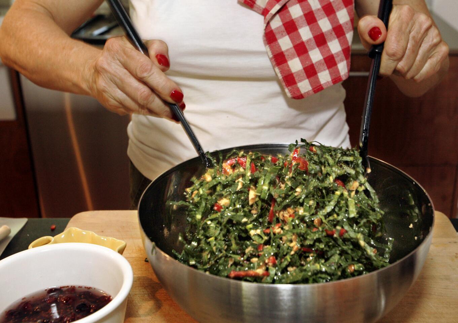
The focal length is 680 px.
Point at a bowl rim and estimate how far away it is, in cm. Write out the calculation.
Position in the image: (283, 285)
Edges: (139, 221), (430, 232)
Apparent size = √((430 - 139)² + (232 - 221)²) = 291 px
Physical size ≈ 30.5 cm
Depth = focal length · physical size / apparent size = 680 · 30.5 / 291 = 71.3 cm
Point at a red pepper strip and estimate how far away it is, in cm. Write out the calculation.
Position in the image: (247, 274)
Edges: (228, 275), (268, 273)
Apparent size = √((268 - 228)² + (275 - 273)²) = 40 px
Physical size ≈ 4.4 cm
Depth = focal length · physical size / apparent size = 680 · 4.4 / 40 = 74.8 cm
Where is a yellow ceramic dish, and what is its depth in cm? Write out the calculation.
Position in the image: (80, 238)
Edges: (30, 244), (124, 242)
Apparent size = √((124 - 30)² + (244 - 242)²) = 94 px
Physical size ≈ 12.2 cm
Depth = focal length · physical size / apparent size = 680 · 12.2 / 94 = 88.3 cm
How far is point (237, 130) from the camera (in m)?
1.114
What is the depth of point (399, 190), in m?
0.856
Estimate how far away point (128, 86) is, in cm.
89.4
